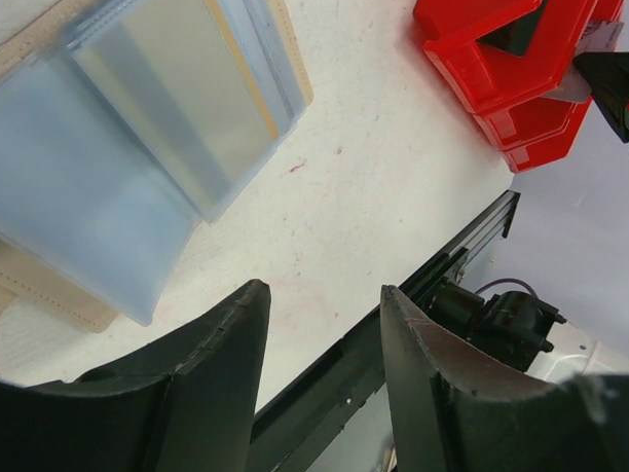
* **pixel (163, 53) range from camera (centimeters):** 16
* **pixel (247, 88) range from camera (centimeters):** 20
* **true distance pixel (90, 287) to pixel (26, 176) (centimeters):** 4
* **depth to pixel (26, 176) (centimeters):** 15
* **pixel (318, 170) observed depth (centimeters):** 28
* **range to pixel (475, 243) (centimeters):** 68
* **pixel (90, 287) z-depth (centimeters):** 17
